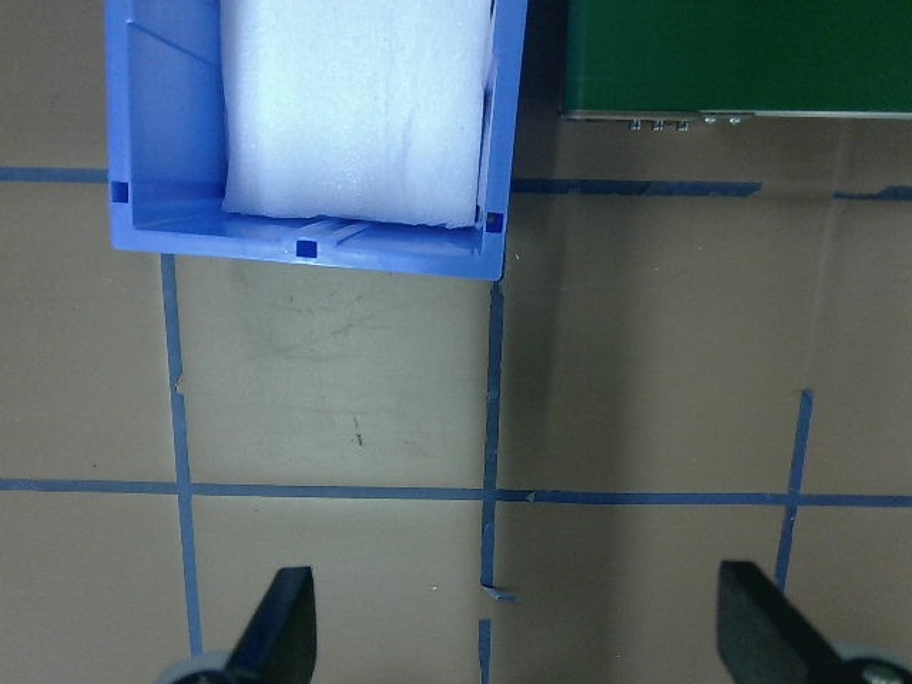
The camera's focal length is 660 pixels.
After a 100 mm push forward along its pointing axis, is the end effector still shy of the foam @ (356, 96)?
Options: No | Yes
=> Yes
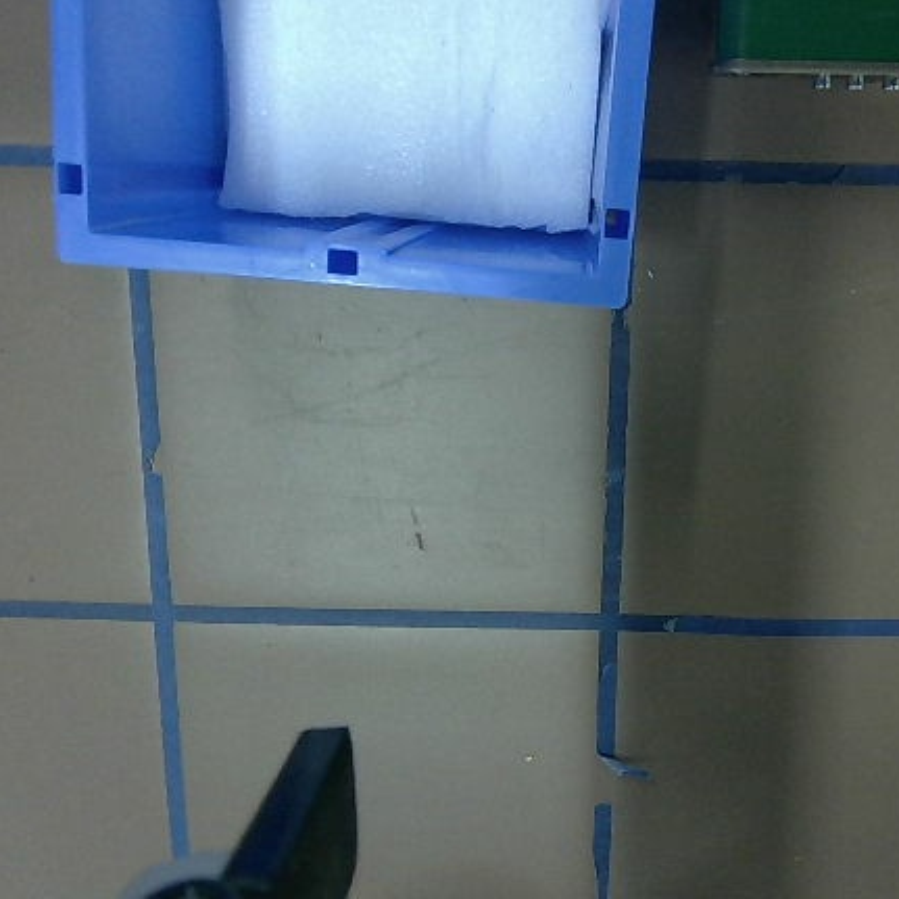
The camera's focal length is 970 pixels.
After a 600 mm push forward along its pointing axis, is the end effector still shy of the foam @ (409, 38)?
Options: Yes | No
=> No
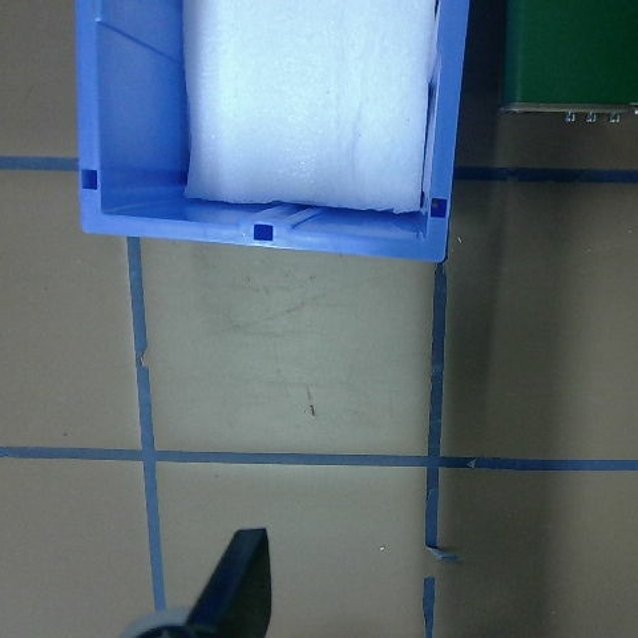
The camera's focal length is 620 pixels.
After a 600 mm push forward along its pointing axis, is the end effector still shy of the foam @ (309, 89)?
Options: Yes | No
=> No
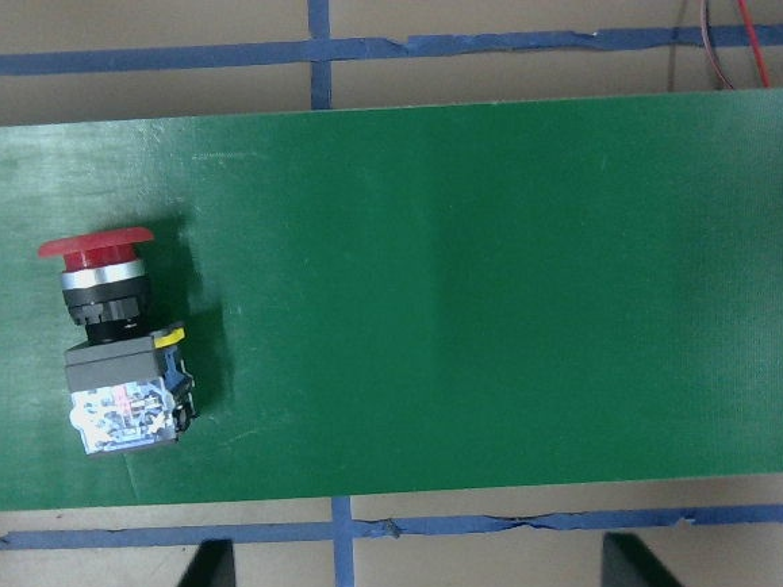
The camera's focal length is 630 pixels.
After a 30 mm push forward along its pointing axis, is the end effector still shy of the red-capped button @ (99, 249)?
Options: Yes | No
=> Yes
